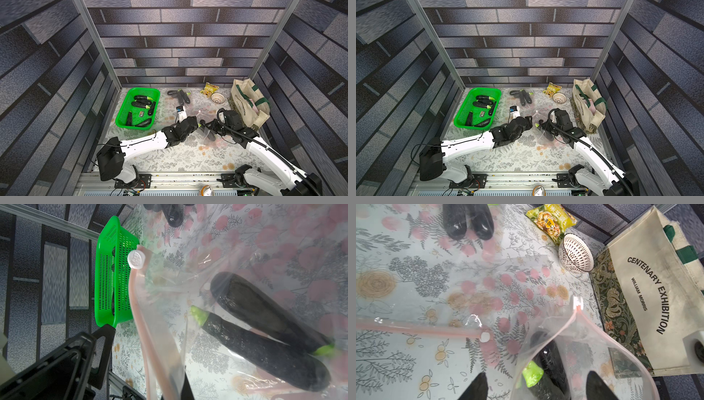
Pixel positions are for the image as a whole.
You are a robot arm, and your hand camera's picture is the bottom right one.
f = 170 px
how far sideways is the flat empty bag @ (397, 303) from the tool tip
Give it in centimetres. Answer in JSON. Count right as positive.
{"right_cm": -19.2}
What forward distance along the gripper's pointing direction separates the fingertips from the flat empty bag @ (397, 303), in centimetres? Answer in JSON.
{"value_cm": 13.4}
